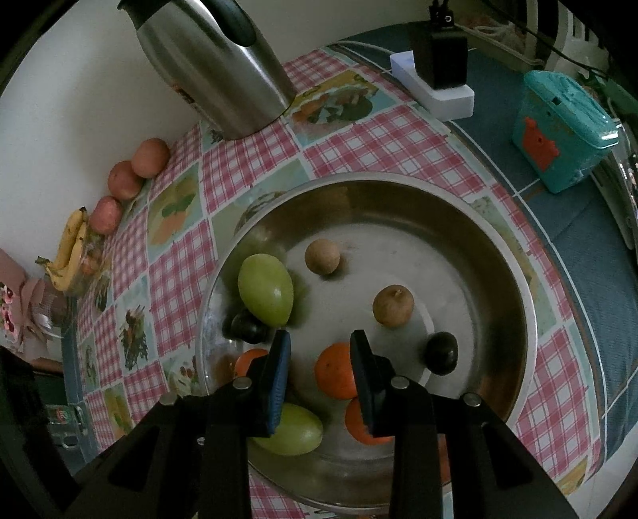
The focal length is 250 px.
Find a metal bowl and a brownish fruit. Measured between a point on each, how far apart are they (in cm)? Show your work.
Metal bowl: pixel (399, 229), depth ≈ 16.5 cm
Brownish fruit: pixel (393, 305), depth ≈ 13.6 cm
Gap across the image ≈ 5.2 cm
Depth gap = 16.5 − 13.6 = 2.9 cm
Straight-line distance = √(gap across the image² + depth gap²) = √(5.2² + 2.9²) = 6.0 cm
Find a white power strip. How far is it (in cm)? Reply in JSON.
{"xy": [446, 103], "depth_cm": 16.0}
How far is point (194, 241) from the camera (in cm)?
24.8
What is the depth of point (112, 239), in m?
0.361
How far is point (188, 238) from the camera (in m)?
0.252
